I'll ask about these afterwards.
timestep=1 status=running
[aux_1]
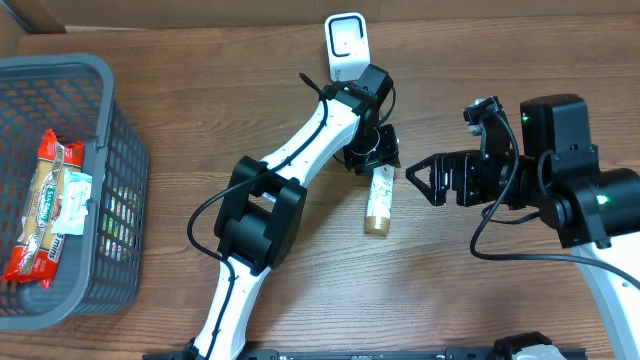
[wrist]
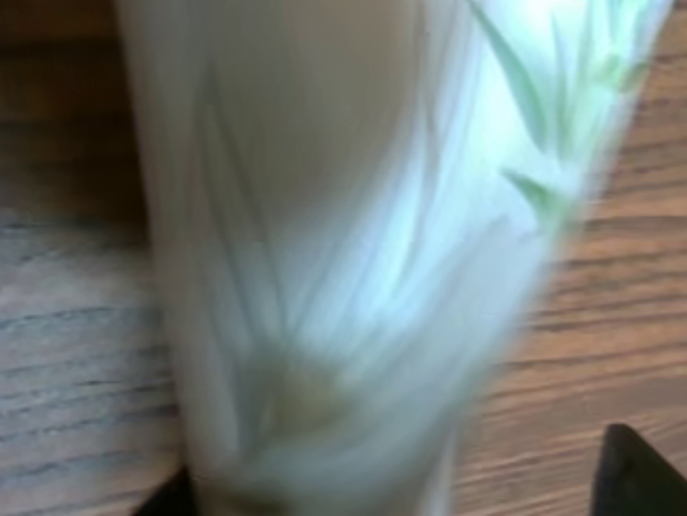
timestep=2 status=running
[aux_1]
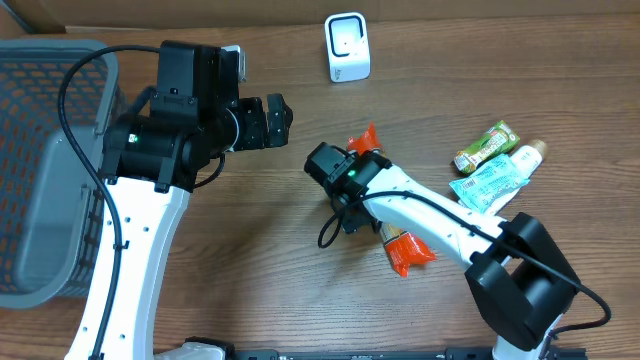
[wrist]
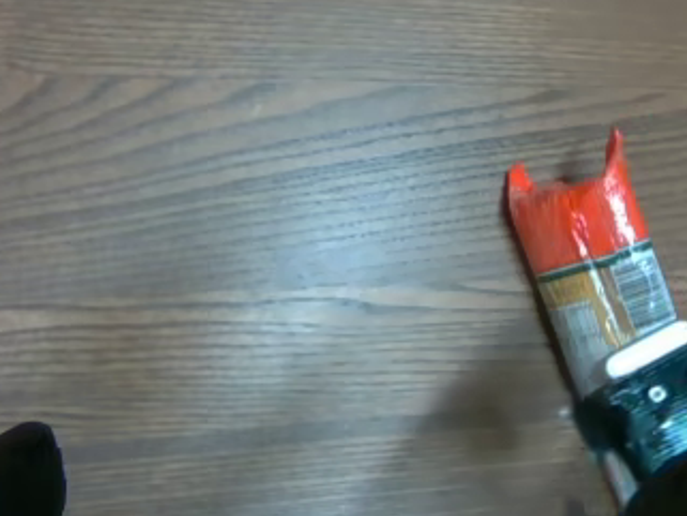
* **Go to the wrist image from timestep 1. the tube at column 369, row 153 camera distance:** 99mm
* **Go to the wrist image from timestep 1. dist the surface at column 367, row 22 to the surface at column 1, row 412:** 80mm
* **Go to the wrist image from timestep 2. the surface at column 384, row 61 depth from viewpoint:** 413mm
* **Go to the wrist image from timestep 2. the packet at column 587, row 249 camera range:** 367mm
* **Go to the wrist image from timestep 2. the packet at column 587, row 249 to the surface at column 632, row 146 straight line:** 111mm
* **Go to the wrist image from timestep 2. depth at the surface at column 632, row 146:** 434mm
